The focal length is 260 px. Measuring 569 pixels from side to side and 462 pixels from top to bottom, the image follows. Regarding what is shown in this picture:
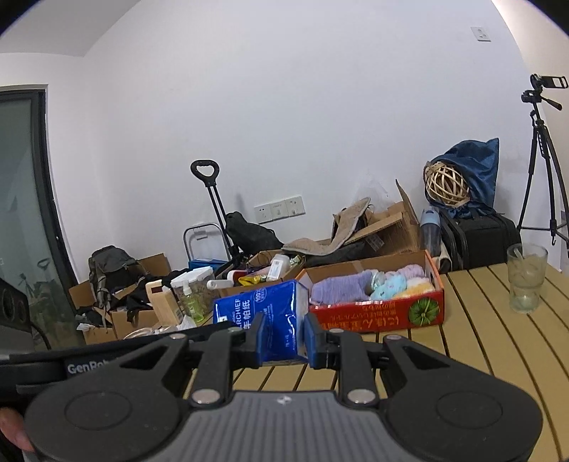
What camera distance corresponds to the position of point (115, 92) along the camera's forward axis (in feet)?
4.418

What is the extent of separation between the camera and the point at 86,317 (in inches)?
50.29

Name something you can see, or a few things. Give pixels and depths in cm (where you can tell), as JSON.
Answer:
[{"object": "red box", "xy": [377, 315], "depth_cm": 43.6}, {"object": "drinking glass", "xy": [526, 279]}]

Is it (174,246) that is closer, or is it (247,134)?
(247,134)

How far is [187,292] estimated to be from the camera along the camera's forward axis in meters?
0.725

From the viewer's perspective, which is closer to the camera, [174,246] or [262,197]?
[262,197]

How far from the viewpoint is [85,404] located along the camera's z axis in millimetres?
42

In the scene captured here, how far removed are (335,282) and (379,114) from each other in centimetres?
85.7

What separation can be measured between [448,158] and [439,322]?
749 mm

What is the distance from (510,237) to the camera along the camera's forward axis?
62.8 cm

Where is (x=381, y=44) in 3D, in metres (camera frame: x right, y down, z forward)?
(0.441, -0.975, 0.864)

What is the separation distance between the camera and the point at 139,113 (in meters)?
1.348

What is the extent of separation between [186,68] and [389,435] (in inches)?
66.98

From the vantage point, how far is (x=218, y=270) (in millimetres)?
993

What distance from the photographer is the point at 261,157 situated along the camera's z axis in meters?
1.234

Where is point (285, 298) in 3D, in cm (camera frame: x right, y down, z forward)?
(0.0, 2.4, 15.0)

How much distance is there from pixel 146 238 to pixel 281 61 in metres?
1.381

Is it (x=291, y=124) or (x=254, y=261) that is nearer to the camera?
(x=254, y=261)
